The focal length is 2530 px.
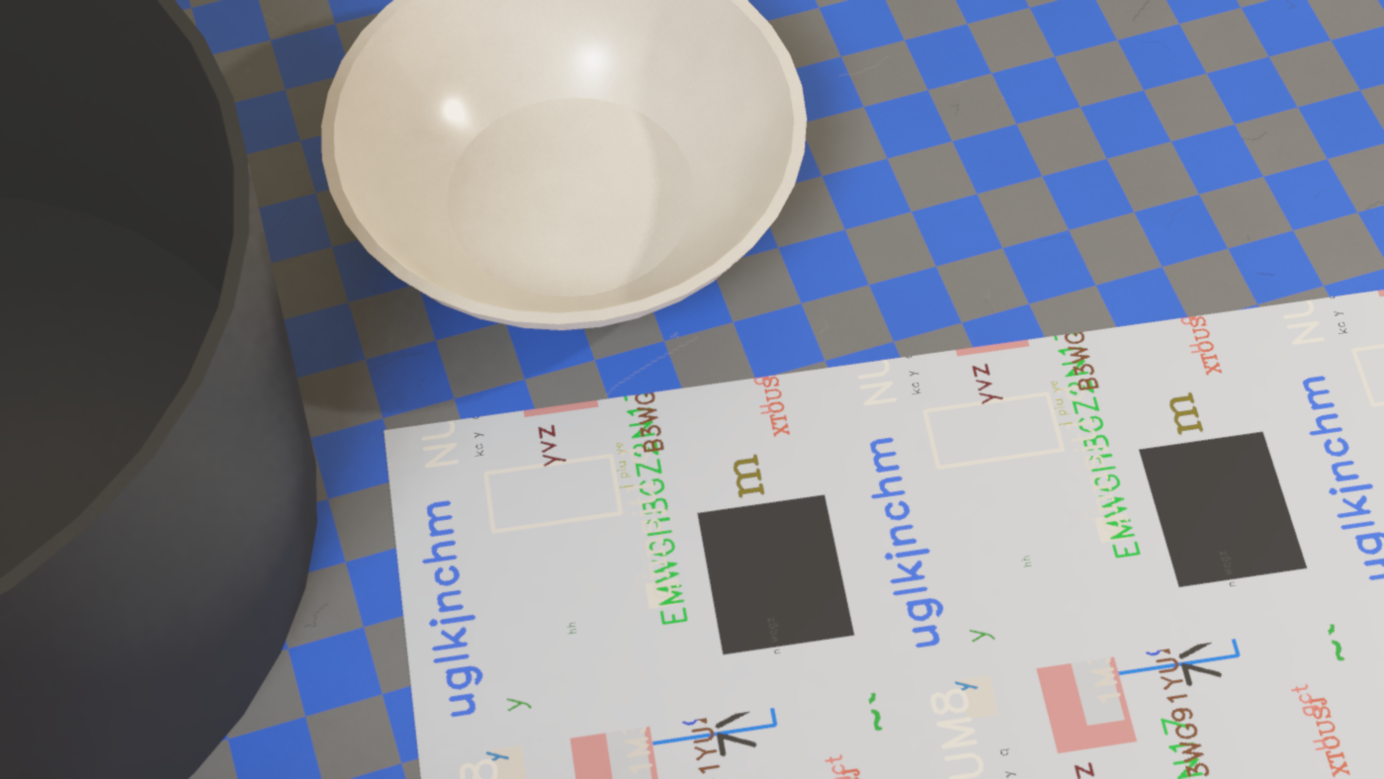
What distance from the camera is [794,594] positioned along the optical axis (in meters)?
0.577

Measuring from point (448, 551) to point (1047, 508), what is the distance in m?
0.139

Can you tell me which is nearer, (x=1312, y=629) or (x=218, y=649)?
(x=218, y=649)

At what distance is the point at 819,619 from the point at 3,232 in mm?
227

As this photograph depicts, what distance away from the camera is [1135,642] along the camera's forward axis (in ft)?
1.866

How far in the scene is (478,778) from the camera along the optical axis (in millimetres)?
554

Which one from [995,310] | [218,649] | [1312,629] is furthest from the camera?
[995,310]

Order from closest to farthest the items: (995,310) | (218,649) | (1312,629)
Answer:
(218,649), (1312,629), (995,310)

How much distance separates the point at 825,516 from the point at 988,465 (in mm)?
41

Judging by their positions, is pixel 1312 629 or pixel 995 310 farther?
pixel 995 310

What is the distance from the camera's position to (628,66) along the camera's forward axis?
647mm

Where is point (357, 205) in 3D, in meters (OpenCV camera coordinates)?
(-0.080, -0.044, 0.602)

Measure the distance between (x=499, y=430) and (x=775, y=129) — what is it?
10.0cm

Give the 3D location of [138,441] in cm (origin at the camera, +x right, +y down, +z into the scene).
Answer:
(-13.0, 1.2, 59.7)

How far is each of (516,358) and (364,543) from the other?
0.061 m

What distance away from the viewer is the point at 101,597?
477 mm

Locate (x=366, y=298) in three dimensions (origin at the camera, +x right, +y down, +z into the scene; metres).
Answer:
(-0.080, -0.022, 0.622)

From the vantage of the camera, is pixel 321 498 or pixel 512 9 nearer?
pixel 321 498

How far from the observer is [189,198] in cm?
59.1

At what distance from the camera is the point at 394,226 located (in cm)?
61.3

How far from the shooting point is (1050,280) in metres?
0.622

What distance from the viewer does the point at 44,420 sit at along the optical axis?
60.0cm

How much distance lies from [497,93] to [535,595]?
0.464 ft
